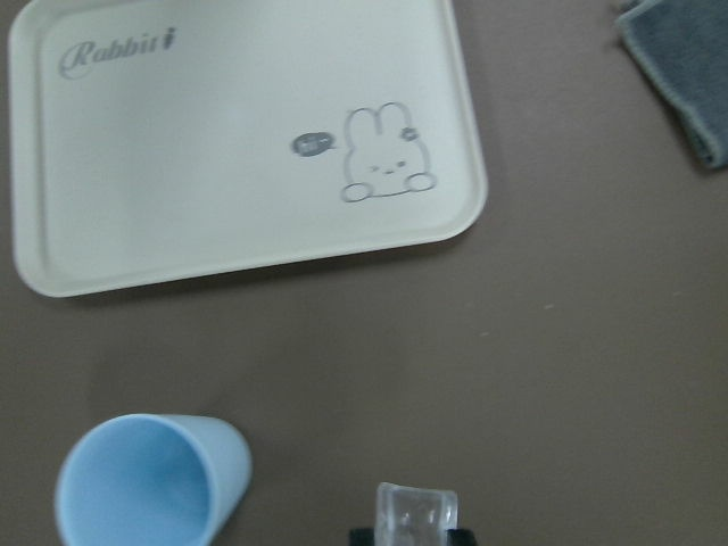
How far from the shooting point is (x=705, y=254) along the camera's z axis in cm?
31.1

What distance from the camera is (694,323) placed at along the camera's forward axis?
30.5cm

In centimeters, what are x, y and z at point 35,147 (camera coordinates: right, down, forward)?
(-23.0, -8.7, 36.6)

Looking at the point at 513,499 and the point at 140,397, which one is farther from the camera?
the point at 140,397

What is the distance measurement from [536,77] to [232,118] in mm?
202

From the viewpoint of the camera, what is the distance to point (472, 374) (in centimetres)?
31.3

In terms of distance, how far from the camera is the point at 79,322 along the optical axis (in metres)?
0.34

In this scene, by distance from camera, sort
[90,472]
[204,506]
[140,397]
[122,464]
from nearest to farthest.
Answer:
[90,472]
[122,464]
[204,506]
[140,397]

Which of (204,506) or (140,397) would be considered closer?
(204,506)

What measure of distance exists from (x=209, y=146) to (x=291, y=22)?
4.06 inches

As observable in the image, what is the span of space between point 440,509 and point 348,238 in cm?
20.2

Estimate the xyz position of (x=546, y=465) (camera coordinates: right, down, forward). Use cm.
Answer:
(10.4, 11.1, 30.1)

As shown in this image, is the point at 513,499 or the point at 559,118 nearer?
the point at 513,499

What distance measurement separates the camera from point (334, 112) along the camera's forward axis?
34.9 centimetres

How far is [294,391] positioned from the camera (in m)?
0.32

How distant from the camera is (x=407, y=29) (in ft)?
1.16

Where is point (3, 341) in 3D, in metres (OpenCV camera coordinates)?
(-0.239, 0.047, 0.347)

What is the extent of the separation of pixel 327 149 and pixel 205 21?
0.434 feet

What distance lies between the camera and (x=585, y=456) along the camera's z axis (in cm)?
30.0

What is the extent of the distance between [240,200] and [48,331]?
6.02 inches

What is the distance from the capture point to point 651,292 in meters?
0.31

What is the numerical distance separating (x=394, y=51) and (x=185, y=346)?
0.775 ft

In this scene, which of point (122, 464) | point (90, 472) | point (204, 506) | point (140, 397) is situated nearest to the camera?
point (90, 472)
